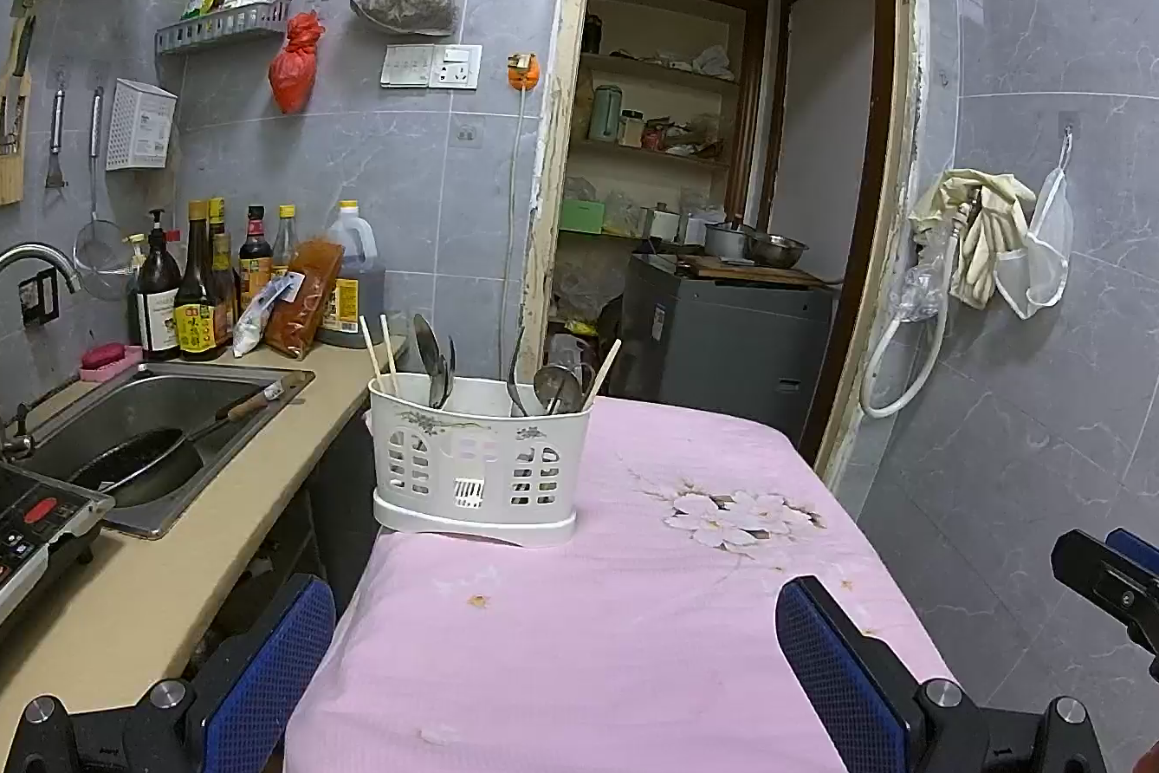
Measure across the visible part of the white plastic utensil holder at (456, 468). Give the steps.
True span: about 17.5 cm
Edges: (374, 447), (578, 471)
Span in pixels = sqrt((578 - 374)^2 + (471 - 447)^2) = 205 px
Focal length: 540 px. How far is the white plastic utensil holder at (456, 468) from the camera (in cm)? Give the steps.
Depth = focal length * true span / span in pixels = 540 * 17.5 / 205 = 46.1 cm
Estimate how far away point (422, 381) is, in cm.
46.2
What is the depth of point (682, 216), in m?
2.050
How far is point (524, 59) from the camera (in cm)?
72.7
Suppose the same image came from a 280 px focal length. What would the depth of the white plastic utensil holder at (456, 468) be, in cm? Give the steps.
Depth = focal length * true span / span in pixels = 280 * 17.5 / 205 = 23.9 cm
